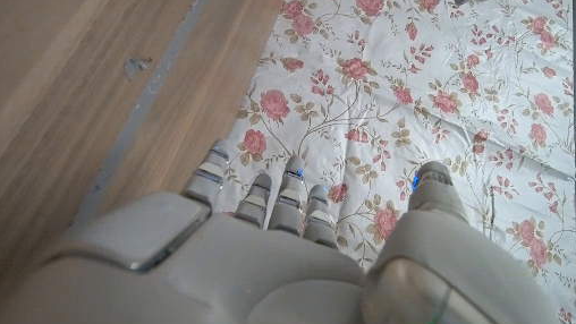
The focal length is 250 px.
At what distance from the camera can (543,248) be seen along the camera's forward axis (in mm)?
531

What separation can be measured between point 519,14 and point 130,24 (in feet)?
3.252

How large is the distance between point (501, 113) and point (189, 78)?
2.413ft

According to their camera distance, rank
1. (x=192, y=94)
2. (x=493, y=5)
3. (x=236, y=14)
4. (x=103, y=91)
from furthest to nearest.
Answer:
(x=493, y=5) → (x=236, y=14) → (x=192, y=94) → (x=103, y=91)

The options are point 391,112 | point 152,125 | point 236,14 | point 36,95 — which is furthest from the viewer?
point 391,112

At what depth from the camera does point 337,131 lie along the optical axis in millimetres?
548

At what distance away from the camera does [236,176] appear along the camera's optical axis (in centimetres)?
49.4

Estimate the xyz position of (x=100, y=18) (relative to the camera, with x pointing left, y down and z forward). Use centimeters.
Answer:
(10.5, -7.5, 15.6)

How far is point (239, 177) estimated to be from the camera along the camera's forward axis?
495 millimetres

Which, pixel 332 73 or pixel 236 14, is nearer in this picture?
pixel 236 14

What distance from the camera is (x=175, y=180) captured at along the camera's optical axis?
325mm

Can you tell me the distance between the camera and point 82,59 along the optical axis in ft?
0.503

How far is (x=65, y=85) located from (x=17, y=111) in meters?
0.026

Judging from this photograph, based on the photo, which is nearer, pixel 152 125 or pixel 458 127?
pixel 152 125

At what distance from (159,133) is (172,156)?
0.050 m

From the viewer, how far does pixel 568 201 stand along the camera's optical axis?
1.866 ft

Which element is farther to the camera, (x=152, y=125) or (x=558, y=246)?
(x=558, y=246)

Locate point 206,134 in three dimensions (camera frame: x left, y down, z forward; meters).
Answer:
(0.117, -0.037, 0.386)

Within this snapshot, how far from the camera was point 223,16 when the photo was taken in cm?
31.6

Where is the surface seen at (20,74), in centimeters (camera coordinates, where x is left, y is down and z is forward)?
(11.9, -3.6, 12.7)

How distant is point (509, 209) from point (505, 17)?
517 millimetres

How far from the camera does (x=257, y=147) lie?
0.517 meters

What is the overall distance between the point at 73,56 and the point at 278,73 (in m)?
0.440
